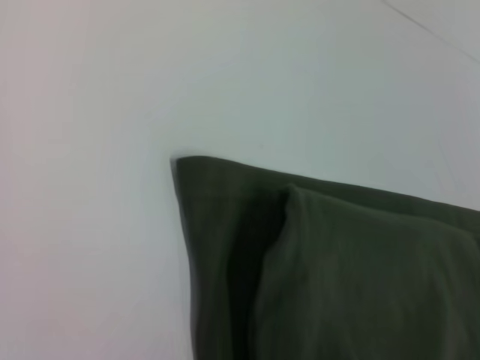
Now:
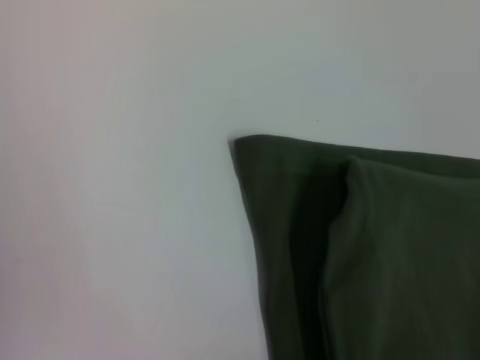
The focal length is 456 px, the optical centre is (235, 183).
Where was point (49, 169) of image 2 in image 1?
out of view
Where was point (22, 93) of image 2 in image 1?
out of view
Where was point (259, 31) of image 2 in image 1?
[211, 58]
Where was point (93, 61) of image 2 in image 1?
[38, 71]
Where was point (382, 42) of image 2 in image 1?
[329, 80]
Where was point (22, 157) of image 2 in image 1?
out of view
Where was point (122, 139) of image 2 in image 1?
[62, 152]
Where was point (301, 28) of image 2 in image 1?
[253, 60]
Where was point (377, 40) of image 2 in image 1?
[324, 79]
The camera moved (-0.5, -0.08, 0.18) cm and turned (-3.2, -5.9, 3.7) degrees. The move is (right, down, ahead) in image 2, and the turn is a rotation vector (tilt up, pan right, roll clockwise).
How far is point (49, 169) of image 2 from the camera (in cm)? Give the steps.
In image 1: out of view, so can't triangulate
Estimated depth ≈ 17.5 cm
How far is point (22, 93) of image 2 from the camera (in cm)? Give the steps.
In image 1: out of view, so can't triangulate
Estimated depth ≈ 17.8 cm
